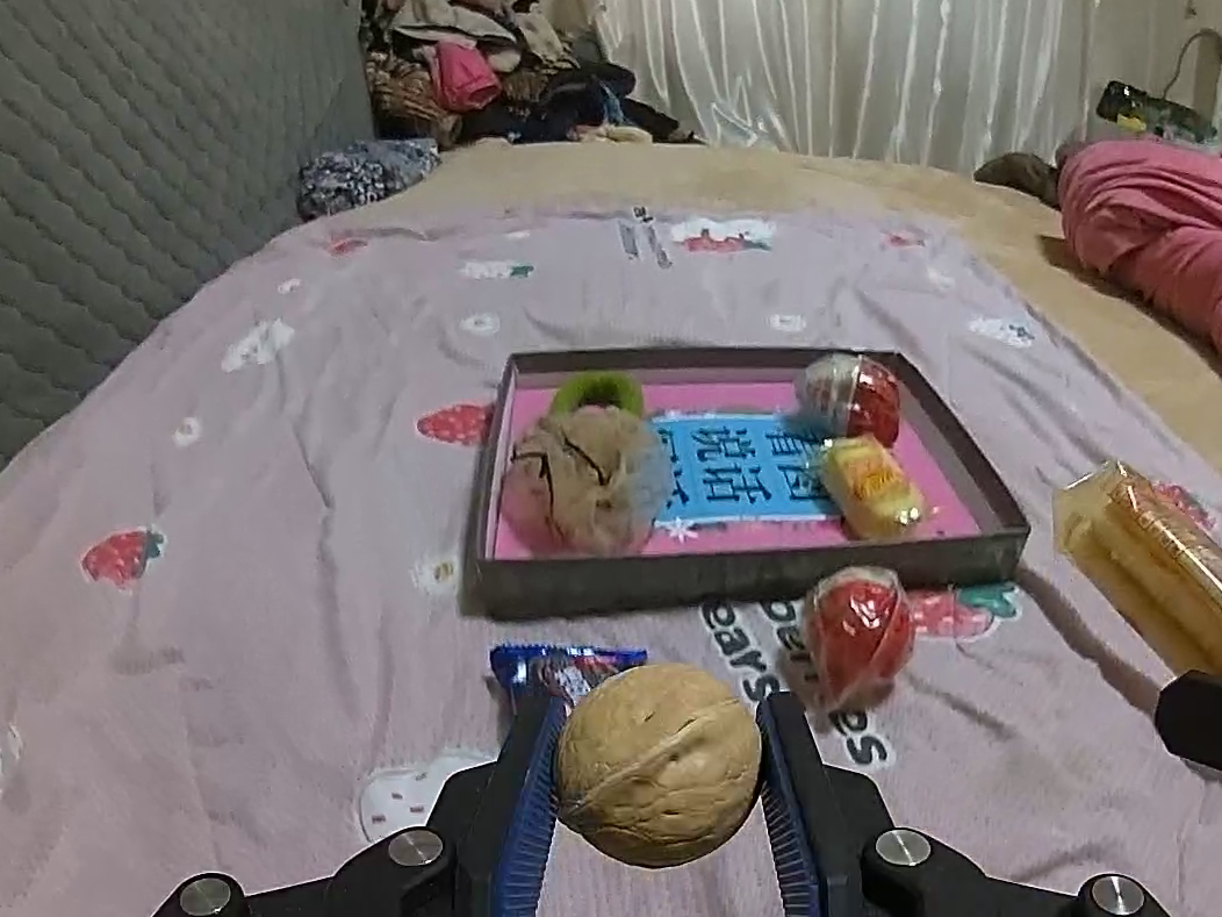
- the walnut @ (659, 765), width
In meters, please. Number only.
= 0.031
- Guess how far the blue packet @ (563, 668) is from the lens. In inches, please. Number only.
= 11.8
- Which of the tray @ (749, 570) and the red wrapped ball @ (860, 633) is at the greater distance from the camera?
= tray
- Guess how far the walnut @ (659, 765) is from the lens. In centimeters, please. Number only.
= 9.9
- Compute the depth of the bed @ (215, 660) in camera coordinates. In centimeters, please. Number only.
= 29.9
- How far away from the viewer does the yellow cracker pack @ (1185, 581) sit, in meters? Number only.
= 0.131
